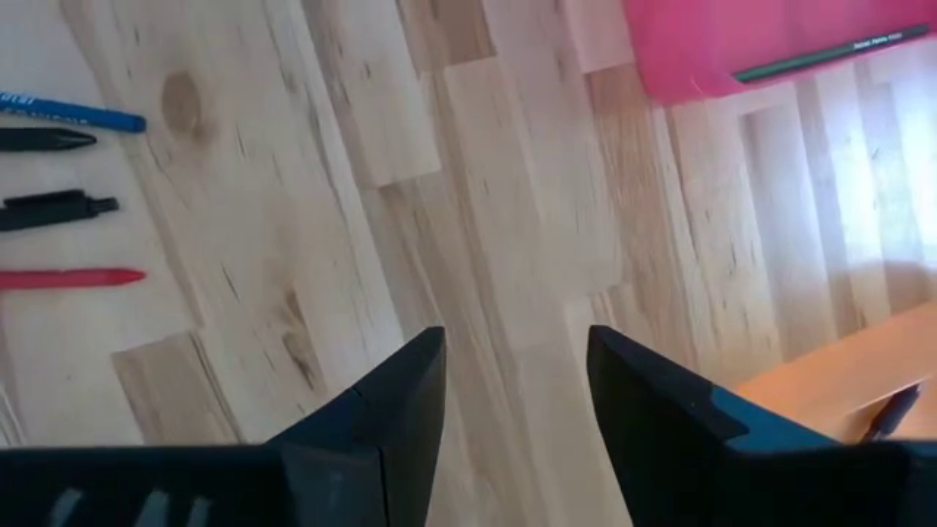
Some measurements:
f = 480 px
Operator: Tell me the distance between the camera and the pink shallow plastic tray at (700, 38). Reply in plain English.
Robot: 26.9 cm, roughly.
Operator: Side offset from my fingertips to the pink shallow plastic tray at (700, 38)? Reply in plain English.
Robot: Best guess: 11.7 cm to the right.
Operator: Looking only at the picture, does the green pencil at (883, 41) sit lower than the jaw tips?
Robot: No.
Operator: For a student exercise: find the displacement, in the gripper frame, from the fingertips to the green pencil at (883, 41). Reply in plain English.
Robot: Estimate: 24.2 cm to the right, 8.3 cm up and 22.9 cm forward.
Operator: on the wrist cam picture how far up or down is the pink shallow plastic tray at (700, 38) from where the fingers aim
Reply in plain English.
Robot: The pink shallow plastic tray at (700, 38) is 8.2 cm up.
